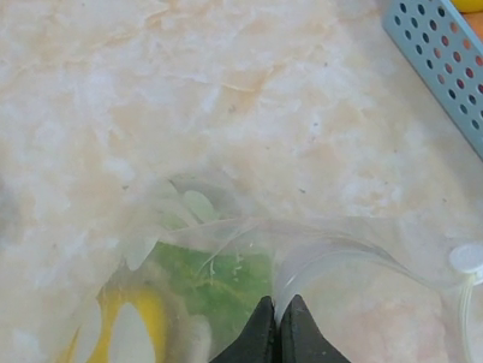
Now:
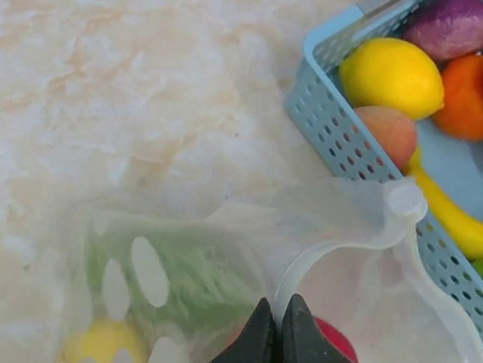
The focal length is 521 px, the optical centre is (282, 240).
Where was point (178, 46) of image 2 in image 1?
out of view
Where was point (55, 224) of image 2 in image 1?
[152, 147]
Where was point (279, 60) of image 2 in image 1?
out of view
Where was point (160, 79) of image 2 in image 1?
[250, 13]
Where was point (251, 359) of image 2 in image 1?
on the gripper
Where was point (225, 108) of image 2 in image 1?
[314, 38]
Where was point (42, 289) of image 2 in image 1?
[140, 207]
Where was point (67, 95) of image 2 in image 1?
[163, 30]
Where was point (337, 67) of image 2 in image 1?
out of view
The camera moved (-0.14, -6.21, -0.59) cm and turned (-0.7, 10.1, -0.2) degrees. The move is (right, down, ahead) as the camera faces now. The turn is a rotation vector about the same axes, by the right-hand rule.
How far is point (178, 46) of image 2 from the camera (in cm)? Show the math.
Same point in image 1: out of view, so can't triangulate
Estimated depth ≈ 42.8 cm
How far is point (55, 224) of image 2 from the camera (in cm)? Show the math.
Same point in image 1: (152, 147)
Lens distortion: small
With the camera's turn undone = (152, 147) rotated by (0.7, -10.1, 0.2) degrees = (49, 134)
Parallax in y = 134 - 224 = -90 px
Pixels from centre = 134 - 240 = -106 px
Depth = (focal length × move down - pixels from centre × move ahead) / parallax = (521 × (-6.21) - (-106) × (-0.59)) / (-90) = (-3235.41 - 62.54) / (-90) = -3297.95 / (-90) = 36.6 cm
